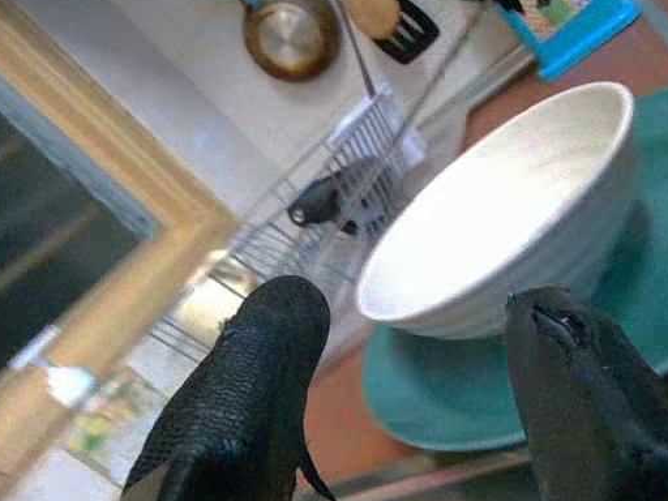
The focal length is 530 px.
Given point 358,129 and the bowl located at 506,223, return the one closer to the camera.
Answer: I'd say the bowl located at 506,223.
